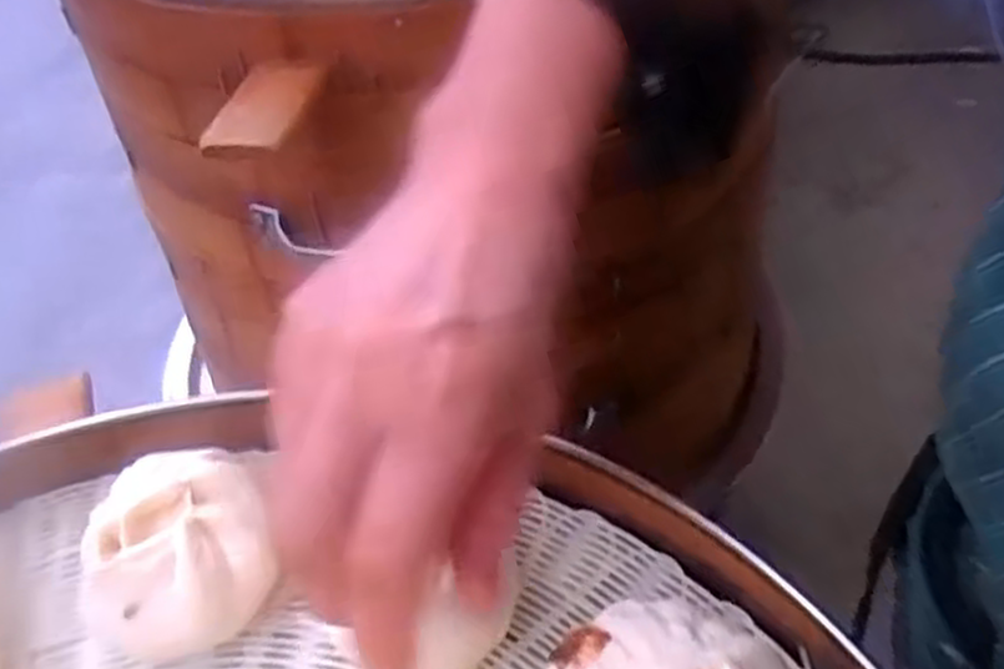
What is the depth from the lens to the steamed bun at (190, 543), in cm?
32.8
